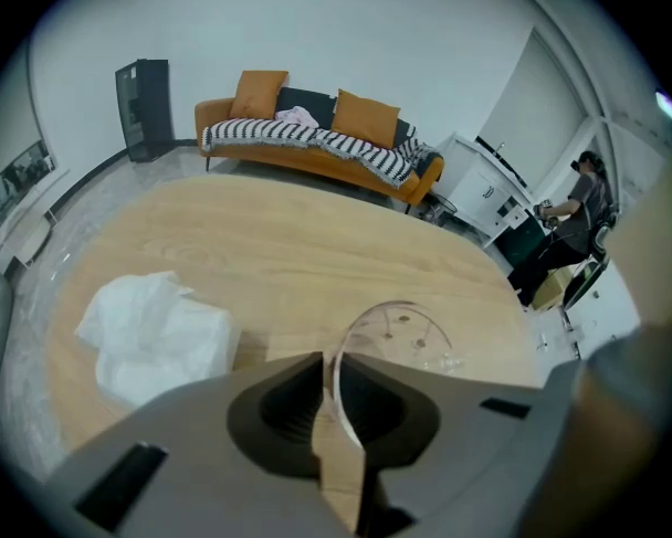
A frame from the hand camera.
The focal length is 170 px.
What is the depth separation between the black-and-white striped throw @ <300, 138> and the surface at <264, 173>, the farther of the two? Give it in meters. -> 0.31
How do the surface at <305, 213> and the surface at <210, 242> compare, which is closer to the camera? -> surface at <210, 242>
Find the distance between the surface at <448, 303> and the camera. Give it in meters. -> 0.25
